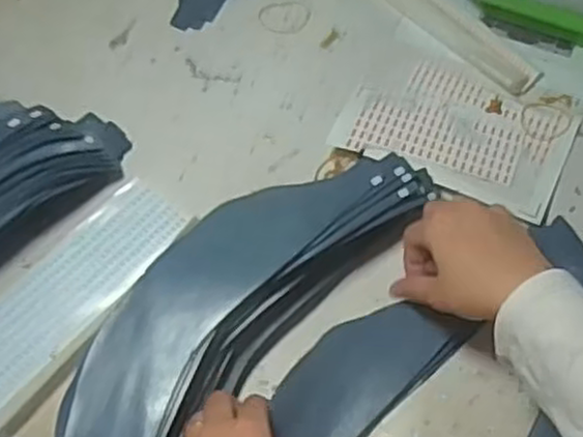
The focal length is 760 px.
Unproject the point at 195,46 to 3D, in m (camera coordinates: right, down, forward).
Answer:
(-0.081, -0.149, 0.679)

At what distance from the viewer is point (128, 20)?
2.290 feet

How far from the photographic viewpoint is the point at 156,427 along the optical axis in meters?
0.474

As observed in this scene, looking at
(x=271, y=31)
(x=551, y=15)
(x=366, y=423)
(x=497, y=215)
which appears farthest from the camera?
(x=271, y=31)

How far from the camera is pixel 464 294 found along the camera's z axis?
1.501 ft

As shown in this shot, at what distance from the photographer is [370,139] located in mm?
597

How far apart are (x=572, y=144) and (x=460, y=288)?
20.4 centimetres

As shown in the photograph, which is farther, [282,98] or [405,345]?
[282,98]

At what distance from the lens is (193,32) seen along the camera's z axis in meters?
0.687

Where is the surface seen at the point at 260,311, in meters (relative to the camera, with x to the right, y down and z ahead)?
(-0.019, 0.062, 0.516)

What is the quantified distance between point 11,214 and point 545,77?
1.390ft

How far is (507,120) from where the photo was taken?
1.975ft

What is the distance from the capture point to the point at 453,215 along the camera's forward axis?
466mm

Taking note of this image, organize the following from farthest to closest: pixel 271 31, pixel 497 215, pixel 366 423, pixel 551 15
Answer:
pixel 271 31 > pixel 551 15 > pixel 366 423 > pixel 497 215

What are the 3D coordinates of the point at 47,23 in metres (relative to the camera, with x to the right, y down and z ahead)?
(-0.209, -0.171, 0.707)

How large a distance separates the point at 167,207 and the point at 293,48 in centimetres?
18.1

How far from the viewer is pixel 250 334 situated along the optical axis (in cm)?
52.0

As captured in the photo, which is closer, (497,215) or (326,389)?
(497,215)

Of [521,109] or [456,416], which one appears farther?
[521,109]

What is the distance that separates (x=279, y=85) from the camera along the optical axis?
65.3 centimetres

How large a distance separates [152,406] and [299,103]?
0.927 feet

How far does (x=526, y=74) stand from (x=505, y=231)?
0.692ft

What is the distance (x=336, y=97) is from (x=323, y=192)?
136mm
